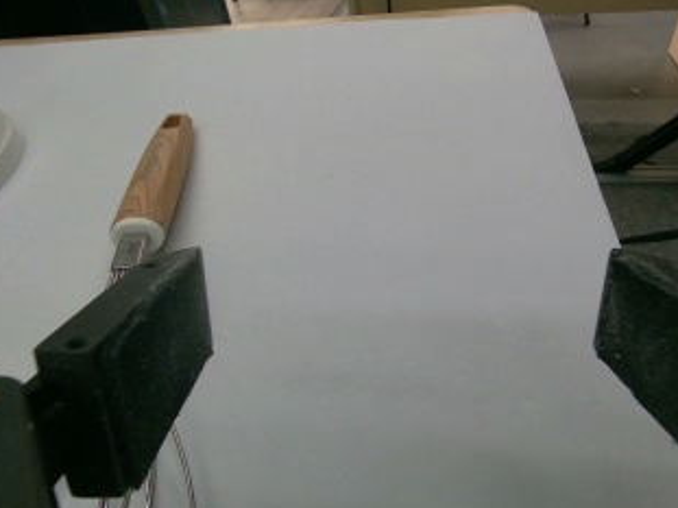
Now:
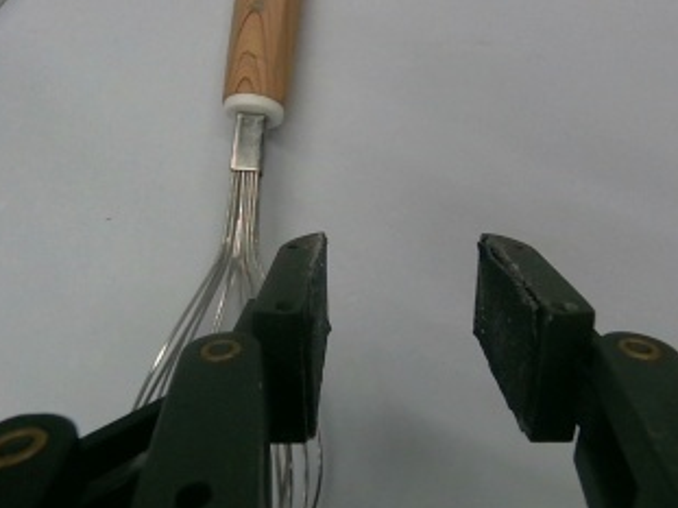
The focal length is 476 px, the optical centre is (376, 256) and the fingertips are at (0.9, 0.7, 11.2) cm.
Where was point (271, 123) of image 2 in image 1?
[152, 244]
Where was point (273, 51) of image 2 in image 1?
[155, 194]
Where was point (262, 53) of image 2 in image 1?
[145, 195]
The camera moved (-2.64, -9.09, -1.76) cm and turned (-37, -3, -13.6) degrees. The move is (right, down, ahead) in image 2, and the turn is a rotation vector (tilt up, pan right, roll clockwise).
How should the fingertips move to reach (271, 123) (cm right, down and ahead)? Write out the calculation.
Match in image 1: (152, 244)
Lens distortion: small
With the camera's turn undone = (152, 244) rotated by (37, 3, 13.6) degrees = (172, -188)
Shift in y = -188 - 123 = -311 px
Pixels from centre = -188 - 256 = -444 px
Depth = (focal length × move down - pixels from centre × move ahead) / shift = (476 × (-9.09) - (-444) × (-1.76)) / (-311) = (-4326.84 - 781.44) / (-311) = -5108.28 / (-311) = 16.4 cm
Right of the camera = (x - centre x) × depth / focal length = (271 - 376) × 16.4 / 476 = -3.6 cm
Down from the camera = (y - centre y) × depth / focal length = (123 - 256) × 16.4 / 476 = -4.6 cm
Offset = (right, down, depth) - fingertips = (-3.6, -4.6, 16.4) - (0.9, 0.7, 11.2) = (-4.5, -5.3, 5.2) cm
Between the fingers? no
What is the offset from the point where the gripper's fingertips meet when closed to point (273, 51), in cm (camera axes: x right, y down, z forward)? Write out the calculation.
Match in image 1: (155, 194)
Lens distortion: small
With the camera's turn undone = (155, 194) rotated by (37, 3, 13.6) degrees = (173, -281)
Shift in y = -281 - 51 = -332 px
Pixels from centre = -281 - 256 = -537 px
Depth = (focal length × move down - pixels from centre × move ahead) / shift = (476 × (-9.09) - (-537) × (-1.76)) / (-332) = (-4326.84 - 945.12) / (-332) = -5271.96 / (-332) = 15.9 cm
Right of the camera = (x - centre x) × depth / focal length = (273 - 376) × 15.9 / 476 = -3.4 cm
Down from the camera = (y - centre y) × depth / focal length = (51 - 256) × 15.9 / 476 = -6.8 cm
Offset = (right, down, depth) - fingertips = (-3.4, -6.8, 15.9) - (0.9, 0.7, 11.2) = (-4.3, -7.5, 4.7) cm
Between the fingers? no
